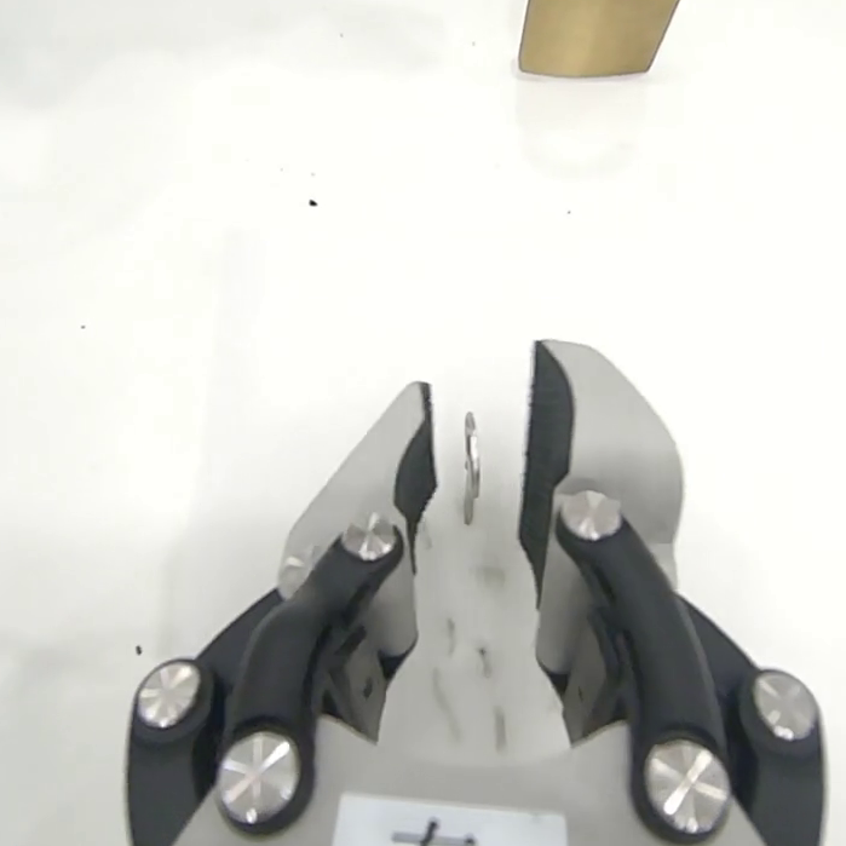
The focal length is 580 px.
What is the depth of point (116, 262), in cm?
16.7
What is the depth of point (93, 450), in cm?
15.2
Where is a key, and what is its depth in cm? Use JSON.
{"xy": [471, 473], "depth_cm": 15.0}
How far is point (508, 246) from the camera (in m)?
0.172
